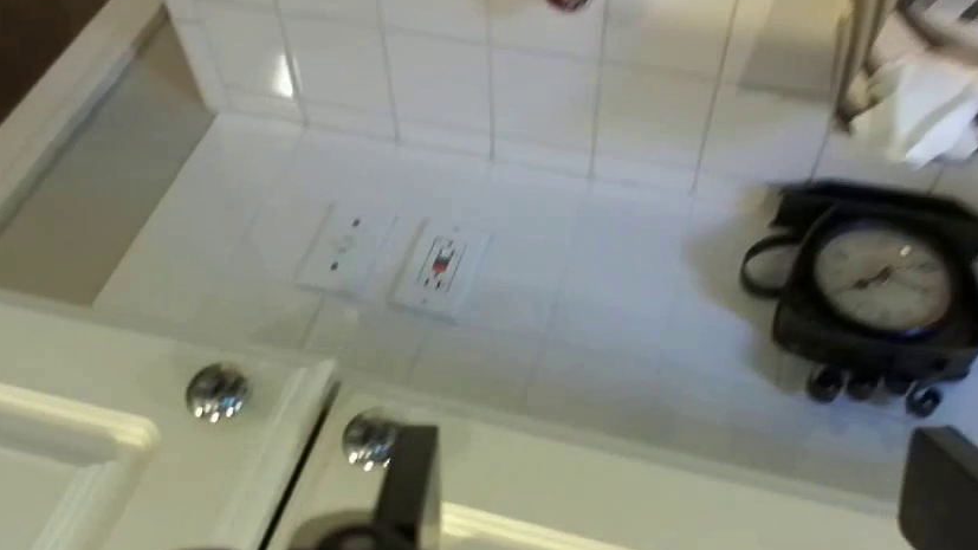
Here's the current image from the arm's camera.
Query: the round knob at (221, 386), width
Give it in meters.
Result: 0.028 meters.
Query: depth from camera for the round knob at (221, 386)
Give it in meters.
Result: 0.411 meters.
